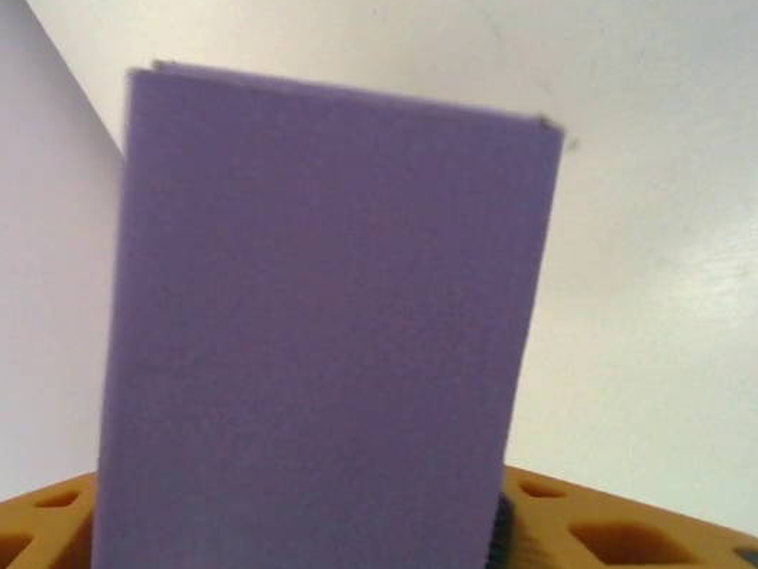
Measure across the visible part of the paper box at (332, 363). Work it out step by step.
True size ≈ 4.4 cm
Opposite edges: (110, 345), (517, 378)
Size in the image = √((517 - 110)² + (378 - 345)²) = 408 px
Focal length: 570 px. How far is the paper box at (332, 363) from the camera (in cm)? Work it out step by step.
Depth = focal length · true size / size in the image = 570 · 4.4 / 408 = 6.1 cm
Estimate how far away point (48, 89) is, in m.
0.771
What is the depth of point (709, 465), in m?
0.277
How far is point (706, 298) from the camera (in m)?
0.233
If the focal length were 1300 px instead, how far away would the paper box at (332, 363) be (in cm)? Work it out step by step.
Depth = focal length · true size / size in the image = 1300 · 4.4 / 408 = 14.0 cm
